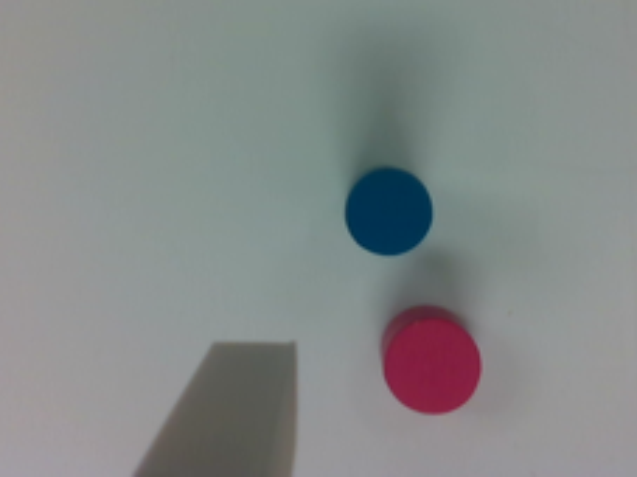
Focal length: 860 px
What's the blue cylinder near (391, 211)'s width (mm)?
Approximately 28 millimetres

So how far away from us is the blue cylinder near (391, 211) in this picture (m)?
Approximately 0.281 metres

